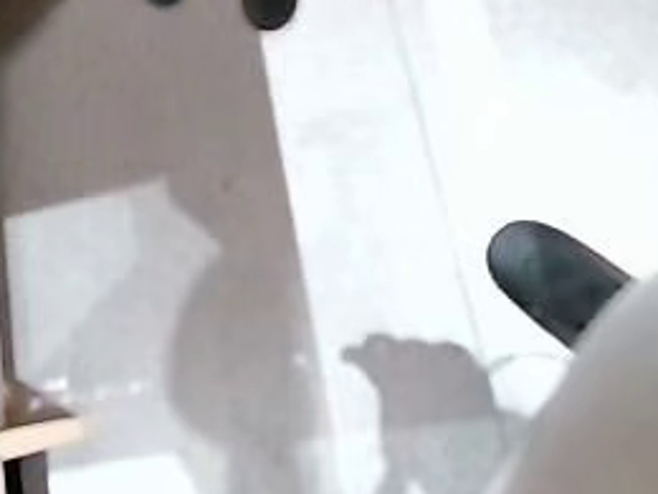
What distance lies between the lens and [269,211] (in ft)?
2.19

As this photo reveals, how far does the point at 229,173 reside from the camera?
2.213 ft

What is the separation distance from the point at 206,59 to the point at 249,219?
14.6cm

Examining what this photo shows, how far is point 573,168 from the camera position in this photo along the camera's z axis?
2.140 feet

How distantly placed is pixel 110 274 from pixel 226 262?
0.11 m

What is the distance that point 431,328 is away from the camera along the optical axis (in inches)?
25.63

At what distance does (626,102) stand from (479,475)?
0.983ft

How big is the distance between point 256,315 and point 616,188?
0.941ft

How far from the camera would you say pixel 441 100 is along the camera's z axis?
0.66m

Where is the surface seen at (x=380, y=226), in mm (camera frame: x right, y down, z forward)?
(39, -17, 659)

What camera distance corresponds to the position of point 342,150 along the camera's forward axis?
26.22 inches

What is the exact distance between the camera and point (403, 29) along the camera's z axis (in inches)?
26.32

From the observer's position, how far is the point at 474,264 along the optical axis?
65.3 cm

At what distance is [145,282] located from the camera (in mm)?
678

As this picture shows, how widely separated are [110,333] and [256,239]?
15.4 centimetres

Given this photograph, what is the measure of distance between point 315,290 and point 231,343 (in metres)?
0.08

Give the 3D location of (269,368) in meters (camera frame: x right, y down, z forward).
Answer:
(-0.050, 0.099, 0.663)

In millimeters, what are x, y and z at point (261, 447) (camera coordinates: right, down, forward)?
(-56, 161, 660)
